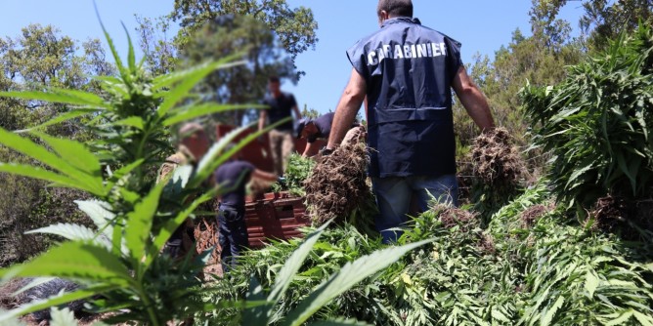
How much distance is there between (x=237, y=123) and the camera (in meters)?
0.77

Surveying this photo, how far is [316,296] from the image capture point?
2.94 feet

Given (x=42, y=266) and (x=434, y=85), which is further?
(x=434, y=85)

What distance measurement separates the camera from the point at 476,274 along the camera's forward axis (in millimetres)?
2373

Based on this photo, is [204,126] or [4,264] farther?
[4,264]

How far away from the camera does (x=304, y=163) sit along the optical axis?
4797 millimetres

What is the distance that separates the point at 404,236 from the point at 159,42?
4.39 feet

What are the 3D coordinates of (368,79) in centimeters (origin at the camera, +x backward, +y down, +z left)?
(-339, -49, -24)

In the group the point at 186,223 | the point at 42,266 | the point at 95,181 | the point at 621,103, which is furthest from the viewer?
the point at 186,223

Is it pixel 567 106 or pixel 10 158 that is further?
pixel 10 158

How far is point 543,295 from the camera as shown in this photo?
209 cm

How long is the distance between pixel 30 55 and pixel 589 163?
32950 mm

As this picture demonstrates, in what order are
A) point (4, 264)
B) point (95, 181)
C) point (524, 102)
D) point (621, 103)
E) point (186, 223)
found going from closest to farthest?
point (95, 181), point (621, 103), point (524, 102), point (186, 223), point (4, 264)

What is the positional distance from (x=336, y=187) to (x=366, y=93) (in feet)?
2.47

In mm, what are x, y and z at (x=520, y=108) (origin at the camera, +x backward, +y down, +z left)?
(-2838, -267, -954)

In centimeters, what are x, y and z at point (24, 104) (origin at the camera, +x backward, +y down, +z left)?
(-2888, -291, 1508)

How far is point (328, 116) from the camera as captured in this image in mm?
4535

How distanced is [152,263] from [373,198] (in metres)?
2.41

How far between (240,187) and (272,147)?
0.07 meters

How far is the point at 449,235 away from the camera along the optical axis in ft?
8.29

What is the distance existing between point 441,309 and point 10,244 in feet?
45.7

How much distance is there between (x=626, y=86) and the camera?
2.12m

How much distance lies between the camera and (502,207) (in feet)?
9.73
